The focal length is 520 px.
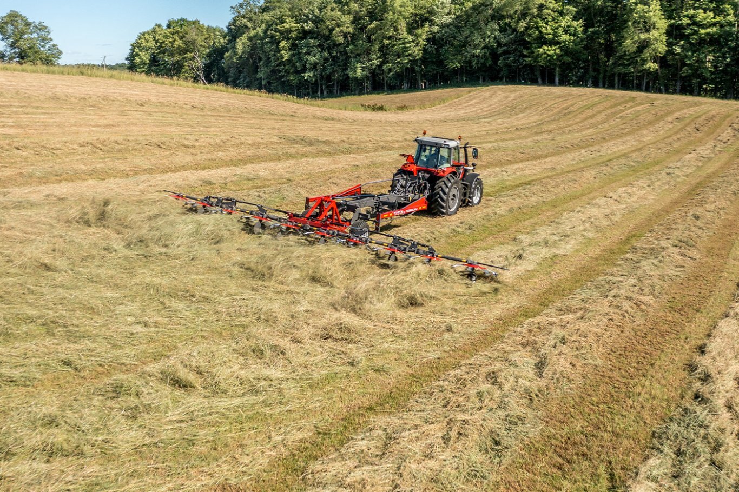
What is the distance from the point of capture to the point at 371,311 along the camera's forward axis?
7.84 metres

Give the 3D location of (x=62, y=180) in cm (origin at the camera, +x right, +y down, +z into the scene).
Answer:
(-1006, -215, 1694)

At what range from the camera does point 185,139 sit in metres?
22.8

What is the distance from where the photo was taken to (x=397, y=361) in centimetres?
662

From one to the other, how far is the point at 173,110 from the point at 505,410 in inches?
1125

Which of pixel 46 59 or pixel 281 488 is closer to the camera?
pixel 281 488

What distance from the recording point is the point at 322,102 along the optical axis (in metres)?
44.6

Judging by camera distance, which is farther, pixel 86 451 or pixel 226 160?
pixel 226 160

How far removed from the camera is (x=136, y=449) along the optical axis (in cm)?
484

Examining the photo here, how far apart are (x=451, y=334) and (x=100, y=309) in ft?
16.9

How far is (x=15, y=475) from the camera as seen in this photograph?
14.4 feet

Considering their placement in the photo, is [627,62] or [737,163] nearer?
[737,163]

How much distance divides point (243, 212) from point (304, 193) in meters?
3.93

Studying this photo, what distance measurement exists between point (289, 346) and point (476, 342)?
2.57 metres

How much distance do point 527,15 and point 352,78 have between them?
25.7 metres

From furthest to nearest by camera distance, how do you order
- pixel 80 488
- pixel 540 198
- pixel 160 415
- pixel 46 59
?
pixel 46 59, pixel 540 198, pixel 160 415, pixel 80 488

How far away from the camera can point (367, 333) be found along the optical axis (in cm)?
725

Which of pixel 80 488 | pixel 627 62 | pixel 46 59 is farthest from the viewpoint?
pixel 46 59

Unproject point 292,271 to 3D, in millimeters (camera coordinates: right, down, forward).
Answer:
(-1358, 456, 9172)

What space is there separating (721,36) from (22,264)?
2437 inches

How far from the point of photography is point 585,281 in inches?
368

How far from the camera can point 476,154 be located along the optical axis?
44.5 ft

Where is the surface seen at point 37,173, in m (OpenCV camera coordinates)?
(-10.98, -2.39, 17.09)
